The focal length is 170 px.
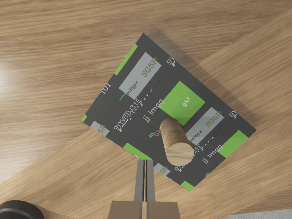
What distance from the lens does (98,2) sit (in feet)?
0.684

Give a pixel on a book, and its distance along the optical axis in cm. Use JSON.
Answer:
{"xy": [158, 99], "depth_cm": 23.8}

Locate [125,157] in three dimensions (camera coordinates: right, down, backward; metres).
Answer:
(-0.034, 0.082, -0.284)

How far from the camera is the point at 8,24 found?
0.704 feet

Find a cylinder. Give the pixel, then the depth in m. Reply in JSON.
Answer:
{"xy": [176, 143], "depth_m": 0.182}

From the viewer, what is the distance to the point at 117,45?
0.739ft

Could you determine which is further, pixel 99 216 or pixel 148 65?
pixel 99 216

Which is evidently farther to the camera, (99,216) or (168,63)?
(99,216)

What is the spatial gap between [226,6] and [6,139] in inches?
14.78

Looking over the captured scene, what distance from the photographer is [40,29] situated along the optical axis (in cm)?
21.7

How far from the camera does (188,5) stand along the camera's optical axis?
21.1 cm

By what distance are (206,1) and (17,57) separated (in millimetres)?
259

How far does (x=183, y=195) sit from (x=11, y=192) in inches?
12.35

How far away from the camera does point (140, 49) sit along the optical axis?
0.216 meters

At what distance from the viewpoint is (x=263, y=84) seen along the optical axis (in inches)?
9.72

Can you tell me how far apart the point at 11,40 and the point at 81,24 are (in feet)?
0.310

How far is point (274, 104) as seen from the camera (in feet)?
0.845

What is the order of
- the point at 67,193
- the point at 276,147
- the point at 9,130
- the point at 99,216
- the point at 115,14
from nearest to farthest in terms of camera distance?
the point at 115,14, the point at 9,130, the point at 276,147, the point at 67,193, the point at 99,216

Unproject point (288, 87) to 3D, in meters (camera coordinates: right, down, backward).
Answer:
(0.211, -0.033, -0.249)
